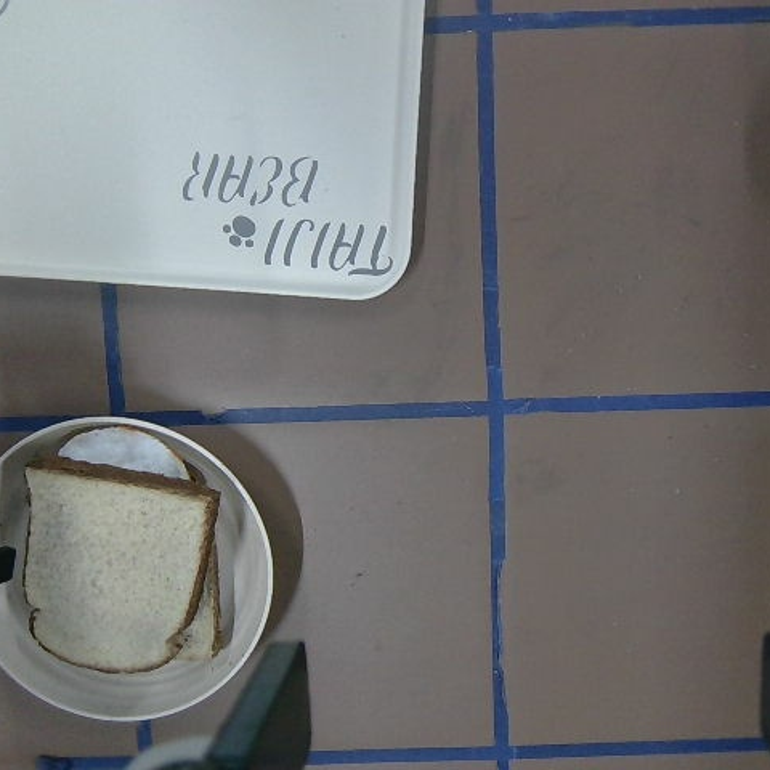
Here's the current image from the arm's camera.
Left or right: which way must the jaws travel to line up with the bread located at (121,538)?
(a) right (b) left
b
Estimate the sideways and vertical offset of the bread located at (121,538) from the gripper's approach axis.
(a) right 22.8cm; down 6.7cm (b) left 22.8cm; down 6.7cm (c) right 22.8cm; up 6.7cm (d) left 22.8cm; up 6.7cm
b
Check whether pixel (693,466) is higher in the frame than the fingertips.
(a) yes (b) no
a
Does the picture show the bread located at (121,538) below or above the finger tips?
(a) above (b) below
a
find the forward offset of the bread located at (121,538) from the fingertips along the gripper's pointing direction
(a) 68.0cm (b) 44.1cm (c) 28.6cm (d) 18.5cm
c
